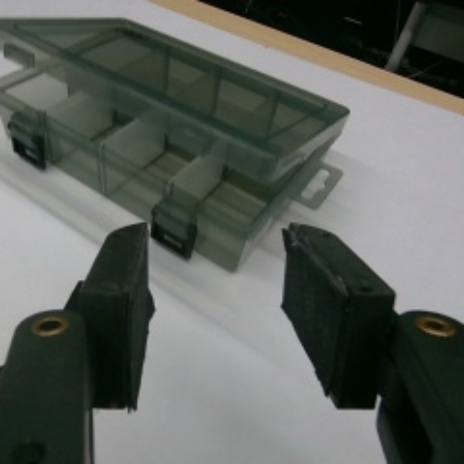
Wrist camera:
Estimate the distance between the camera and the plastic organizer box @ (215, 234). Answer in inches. It's about 8.7 inches away.
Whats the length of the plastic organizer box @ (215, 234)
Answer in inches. I'd say 8.7 inches.
